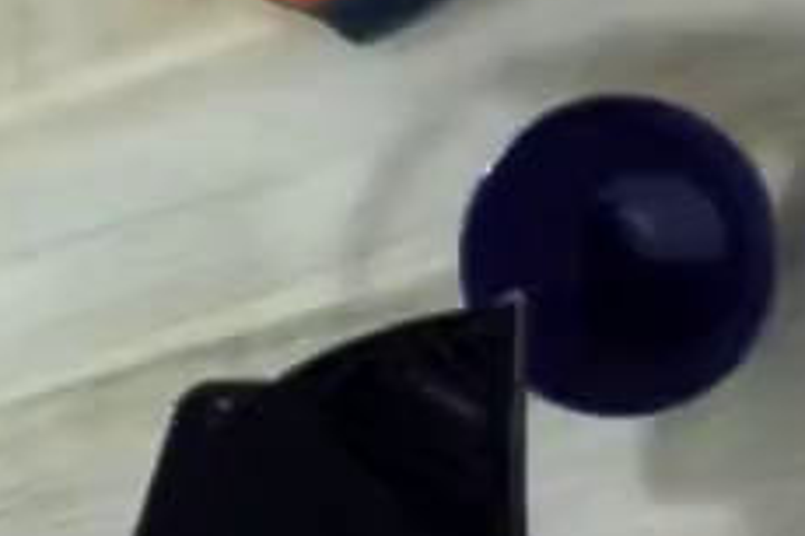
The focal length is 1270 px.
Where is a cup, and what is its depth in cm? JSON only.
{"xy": [621, 250], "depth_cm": 34.7}
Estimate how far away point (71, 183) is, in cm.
44.2
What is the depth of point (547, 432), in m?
0.411
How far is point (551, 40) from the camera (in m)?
0.412
